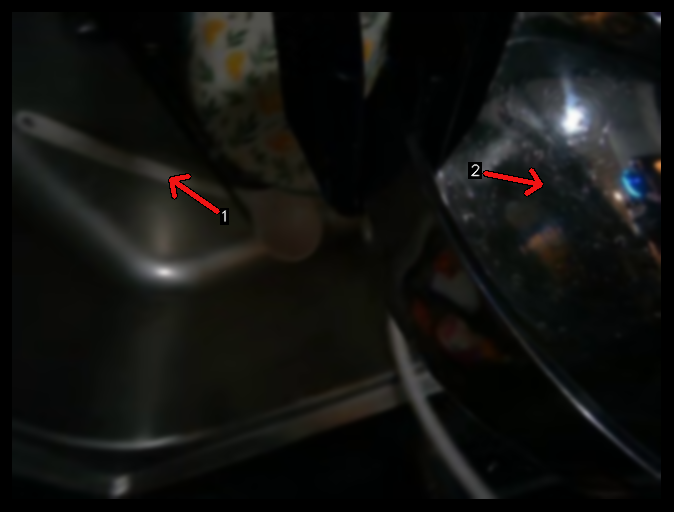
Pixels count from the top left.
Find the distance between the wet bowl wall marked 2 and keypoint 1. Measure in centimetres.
30.4 cm

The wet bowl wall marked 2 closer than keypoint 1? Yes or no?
yes

